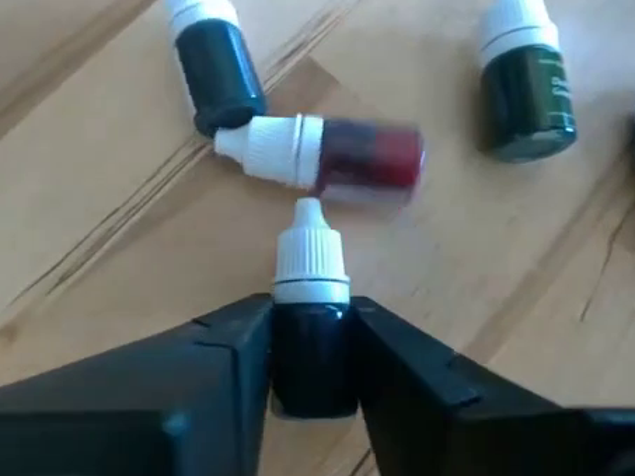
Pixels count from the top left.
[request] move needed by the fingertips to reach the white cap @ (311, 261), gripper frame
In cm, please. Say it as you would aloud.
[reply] Left: zero centimetres, then up: two centimetres, then back: one centimetre
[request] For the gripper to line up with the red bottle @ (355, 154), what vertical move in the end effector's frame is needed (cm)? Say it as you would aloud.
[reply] Up: four centimetres
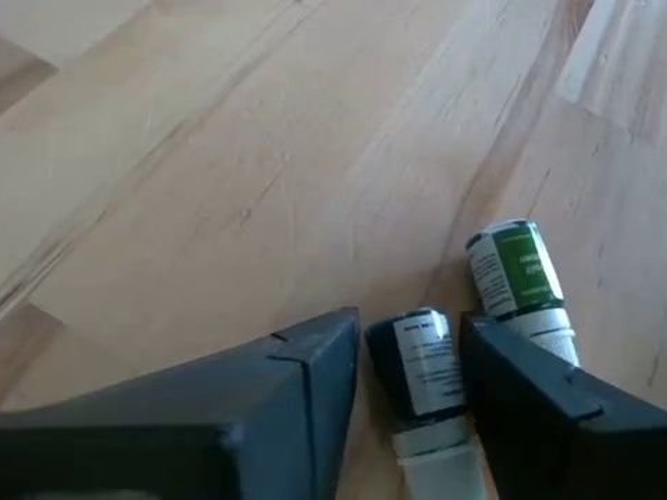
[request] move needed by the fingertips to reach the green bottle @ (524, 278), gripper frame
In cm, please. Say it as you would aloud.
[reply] Right: two centimetres, then up: one centimetre, then back: zero centimetres
